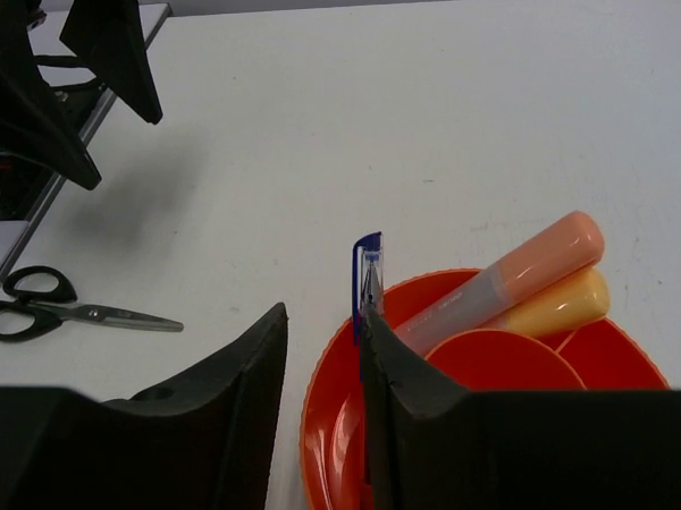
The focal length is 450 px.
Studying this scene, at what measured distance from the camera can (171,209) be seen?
1.283 ft

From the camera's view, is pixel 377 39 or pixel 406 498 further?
pixel 377 39

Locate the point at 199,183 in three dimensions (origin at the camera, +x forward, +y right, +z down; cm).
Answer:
(40.8, -12.9, -6.6)

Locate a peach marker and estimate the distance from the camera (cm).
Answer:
(511, 282), 18.7 cm

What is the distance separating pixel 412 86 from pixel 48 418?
1.566 feet

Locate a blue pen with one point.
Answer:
(367, 283)

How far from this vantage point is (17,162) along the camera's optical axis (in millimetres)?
437

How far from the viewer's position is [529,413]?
0.032 meters

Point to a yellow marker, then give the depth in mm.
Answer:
(557, 309), 181 mm

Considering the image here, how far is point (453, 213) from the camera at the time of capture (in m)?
0.356

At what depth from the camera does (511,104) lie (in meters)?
0.430

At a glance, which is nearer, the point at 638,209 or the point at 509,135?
the point at 638,209

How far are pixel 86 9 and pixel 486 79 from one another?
1.172 ft

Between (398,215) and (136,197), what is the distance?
23.8 centimetres

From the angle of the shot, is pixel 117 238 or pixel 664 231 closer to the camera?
pixel 664 231

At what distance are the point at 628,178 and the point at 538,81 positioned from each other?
0.483 feet

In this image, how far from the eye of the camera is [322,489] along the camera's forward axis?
17.0 centimetres

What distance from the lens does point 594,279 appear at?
0.578 ft

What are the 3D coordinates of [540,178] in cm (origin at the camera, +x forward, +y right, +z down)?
(36.9, 16.7, -6.4)

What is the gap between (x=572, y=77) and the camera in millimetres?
445
